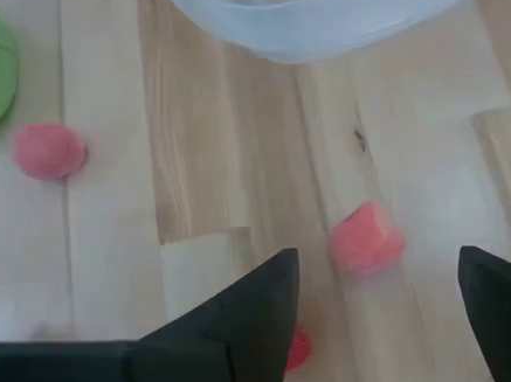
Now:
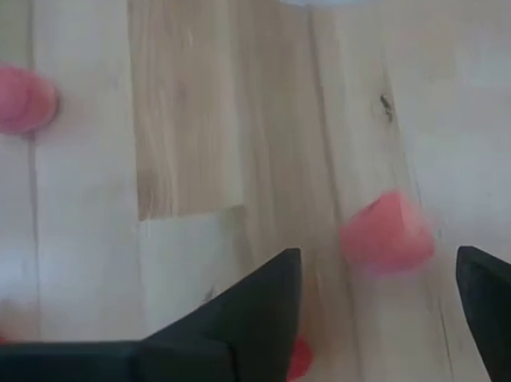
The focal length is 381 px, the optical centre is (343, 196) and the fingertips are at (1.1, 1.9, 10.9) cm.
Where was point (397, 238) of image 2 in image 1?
[374, 239]
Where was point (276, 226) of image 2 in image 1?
[274, 238]
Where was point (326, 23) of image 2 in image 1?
[308, 76]
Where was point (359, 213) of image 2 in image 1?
[342, 221]
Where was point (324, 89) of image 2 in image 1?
[308, 127]
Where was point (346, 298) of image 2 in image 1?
[336, 292]
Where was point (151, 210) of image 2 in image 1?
[169, 236]
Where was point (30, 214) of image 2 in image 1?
[64, 245]
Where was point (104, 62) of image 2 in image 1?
[124, 114]
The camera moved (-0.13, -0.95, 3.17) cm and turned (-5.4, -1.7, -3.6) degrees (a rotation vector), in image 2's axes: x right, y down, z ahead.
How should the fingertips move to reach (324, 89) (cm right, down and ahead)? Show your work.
Match in image 1: (308, 127)
Lens distortion: small
Without the rotation = (308, 127) rotated by (5.4, 1.7, 3.6) degrees = (324, 88)
Shift in y = 88 - 89 = -1 px, too small to triangulate
Depth ≈ 15.0 cm
Right of the camera = (x - centre x) × depth / focal length = (324 - 343) × 15.0 / 381 = -0.7 cm
Down from the camera = (y - centre y) × depth / focal length = (89 - 196) × 15.0 / 381 = -4.2 cm
From the fingertips = (right, down, depth) - fingertips = (-0.7, -4.2, 15.0) - (1.1, 1.9, 10.9) = (-1.8, -6.1, 4.1) cm
Is that point where the fingertips would close? no
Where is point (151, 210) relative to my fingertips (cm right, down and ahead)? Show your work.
Match in image 1: (169, 236)
Lens distortion: small
Without the rotation = (169, 236) rotated by (5.4, 1.7, 3.6) degrees = (182, 189)
Shift in x = 182 - 151 = 31 px
Pixels from centre = 182 - 343 = -161 px
Depth = (focal length × move right - pixels from centre × move ahead) / shift = (381 × (-0.13) - (-161) × 3.17) / 31 = (-49.53 - (-510.37)) / 31 = 460.84 / 31 = 14.9 cm
Right of the camera = (x - centre x) × depth / focal length = (151 - 343) × 14.9 / 381 = -7.5 cm
Down from the camera = (y - centre y) × depth / focal length = (210 - 196) × 14.9 / 381 = 0.5 cm
From the fingertips = (right, down, depth) - fingertips = (-7.5, 0.5, 14.9) - (1.1, 1.9, 10.9) = (-8.6, -1.4, 4.0) cm
Is that point where the fingertips would close? no
